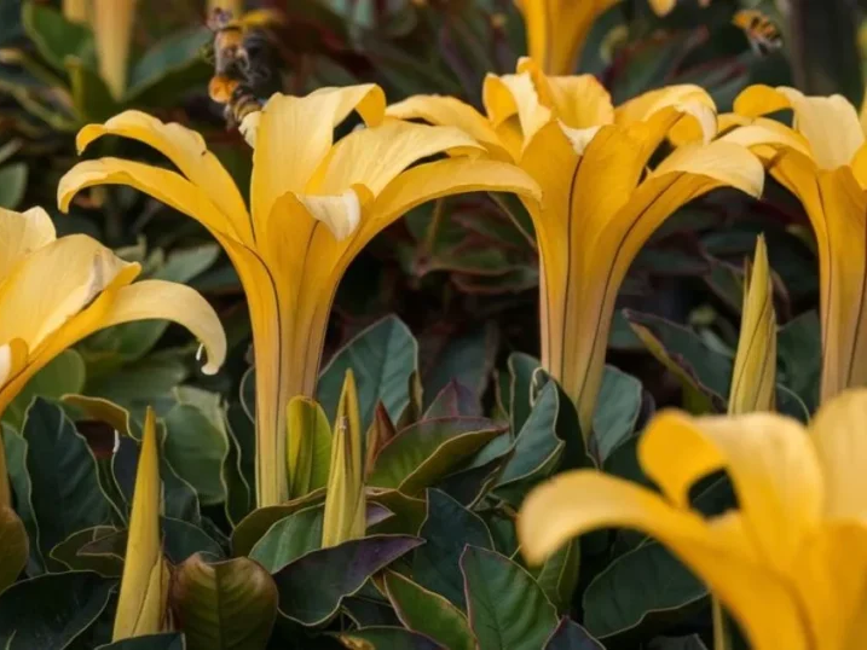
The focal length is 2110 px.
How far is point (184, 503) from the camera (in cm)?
44.8
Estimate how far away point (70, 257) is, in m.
0.389
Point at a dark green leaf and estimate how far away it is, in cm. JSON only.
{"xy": [61, 477], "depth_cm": 45.2}
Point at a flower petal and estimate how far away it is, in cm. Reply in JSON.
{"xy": [675, 534], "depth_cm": 29.8}
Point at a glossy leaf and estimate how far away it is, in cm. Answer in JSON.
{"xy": [335, 575], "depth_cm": 39.6}
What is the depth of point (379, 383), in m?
0.486
